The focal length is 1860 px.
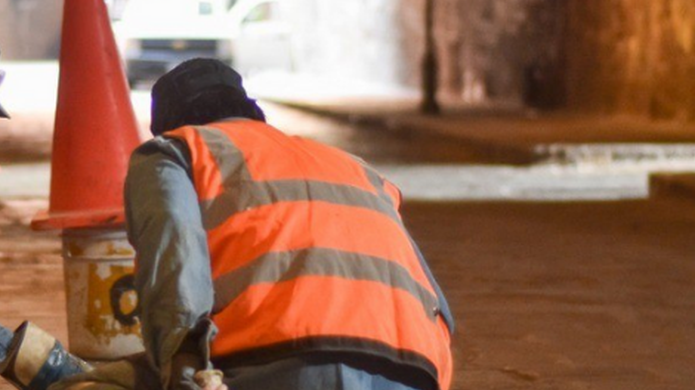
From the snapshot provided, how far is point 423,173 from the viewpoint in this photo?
514 inches

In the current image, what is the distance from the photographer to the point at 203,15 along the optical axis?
31.5 meters

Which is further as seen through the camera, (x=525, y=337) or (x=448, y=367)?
(x=525, y=337)

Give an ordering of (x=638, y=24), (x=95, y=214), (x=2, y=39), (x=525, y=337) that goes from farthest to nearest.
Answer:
(x=2, y=39) → (x=638, y=24) → (x=525, y=337) → (x=95, y=214)

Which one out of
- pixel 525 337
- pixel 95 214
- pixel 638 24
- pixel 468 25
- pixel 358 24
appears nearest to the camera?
pixel 95 214

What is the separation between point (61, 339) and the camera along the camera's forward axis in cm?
601

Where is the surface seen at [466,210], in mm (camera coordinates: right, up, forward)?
(663, -86, 10537)

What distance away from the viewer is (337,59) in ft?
107

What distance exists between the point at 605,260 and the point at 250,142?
16.5 ft

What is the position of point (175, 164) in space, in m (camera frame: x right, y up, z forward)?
(-0.33, 0.06, 3.53)

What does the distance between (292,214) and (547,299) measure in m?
3.82

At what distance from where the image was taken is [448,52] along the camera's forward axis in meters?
24.9

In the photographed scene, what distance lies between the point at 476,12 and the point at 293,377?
20.1 m

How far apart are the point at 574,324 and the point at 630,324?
20 centimetres

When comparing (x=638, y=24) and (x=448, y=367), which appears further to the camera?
(x=638, y=24)

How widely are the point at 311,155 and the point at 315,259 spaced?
0.26 meters

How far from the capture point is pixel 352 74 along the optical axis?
103 feet

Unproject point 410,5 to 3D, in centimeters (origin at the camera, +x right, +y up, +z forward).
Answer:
(89, 271, 2671)

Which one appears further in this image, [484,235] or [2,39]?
[2,39]

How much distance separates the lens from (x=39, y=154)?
14676mm

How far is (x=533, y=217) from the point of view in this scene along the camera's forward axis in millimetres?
10190

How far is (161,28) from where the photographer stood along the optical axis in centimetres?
3126

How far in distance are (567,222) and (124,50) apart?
903 inches
